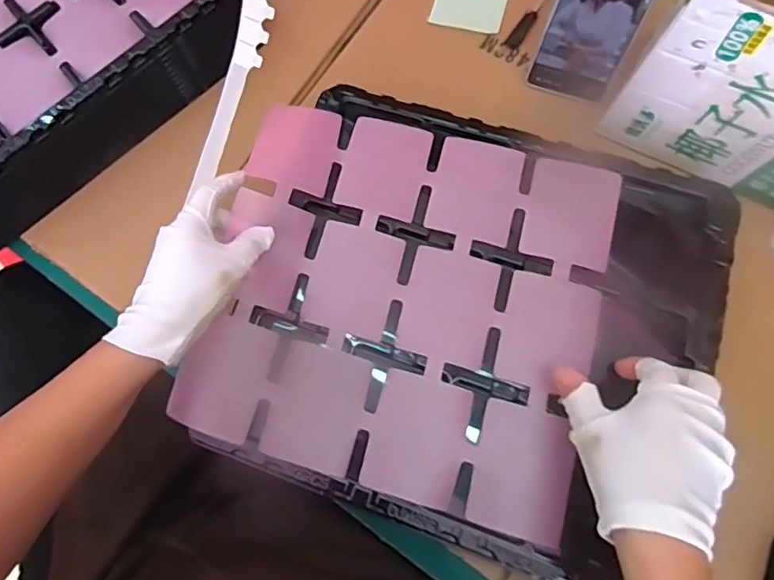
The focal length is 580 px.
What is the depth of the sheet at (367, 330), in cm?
48.3
